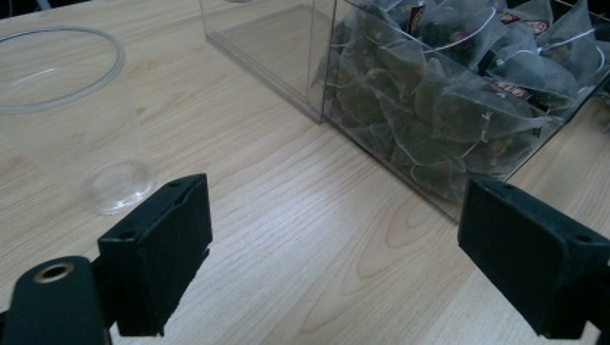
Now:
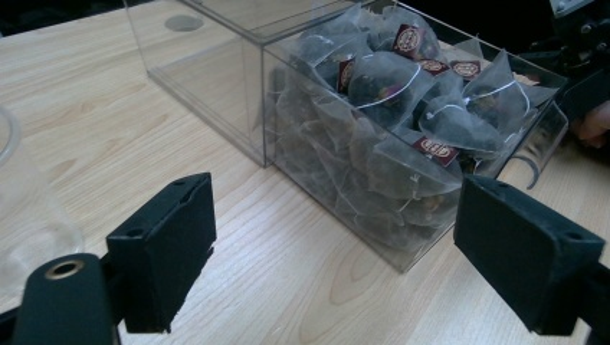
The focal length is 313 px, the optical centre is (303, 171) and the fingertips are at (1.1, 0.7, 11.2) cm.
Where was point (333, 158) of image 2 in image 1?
[395, 107]
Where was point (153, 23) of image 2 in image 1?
out of view
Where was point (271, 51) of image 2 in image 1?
out of view
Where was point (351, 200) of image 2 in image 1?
[410, 150]
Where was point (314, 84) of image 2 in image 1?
[386, 28]
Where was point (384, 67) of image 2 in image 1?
[456, 13]
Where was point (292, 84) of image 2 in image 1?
[359, 34]
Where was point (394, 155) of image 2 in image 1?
[466, 95]
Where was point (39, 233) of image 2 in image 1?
[118, 166]
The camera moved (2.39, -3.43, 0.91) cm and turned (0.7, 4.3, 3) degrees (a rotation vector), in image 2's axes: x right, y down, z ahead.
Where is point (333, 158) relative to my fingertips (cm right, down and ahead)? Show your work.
Match in image 1: (395, 107)
Lens distortion: small
Corrected for the turn = (395, 107) rotated by (-0.7, -4.3, -3) degrees = (367, 108)
Disparity in y = 108 − 158 = -50 px
Pixels from centre = 108 − 171 = -63 px
Depth = (focal length × move down − pixels from centre × move ahead) / disparity = (313 × (-3.43) − (-63) × 0.91) / (-50) = (-1073.59 − (-57.33)) / (-50) = -1016.26 / (-50) = 20.3 cm
Right of the camera = (x − centre x) × depth / focal length = (333 − 303) × 20.3 / 313 = 1.9 cm
Down from the camera = (y − centre y) × depth / focal length = (158 − 171) × 20.3 / 313 = -0.8 cm
Offset = (right, down, depth) − fingertips = (1.9, -0.8, 20.3) − (1.1, 0.7, 11.2) = (0.8, -1.5, 9.1) cm
Is that point where the fingertips would close? no
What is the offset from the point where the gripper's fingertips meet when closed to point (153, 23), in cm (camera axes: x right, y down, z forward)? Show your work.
Match in image 1: out of view, so can't triangulate
Depth by eye ≈ 25.9 cm
Right of the camera ≈ -12.6 cm
Down from the camera ≈ -12.4 cm
Offset = (right, down, depth) − fingertips = (-12.6, -12.4, 25.9) − (1.1, 0.7, 11.2) = (-13.7, -13.1, 14.7) cm
Is that point where the fingertips would close? no
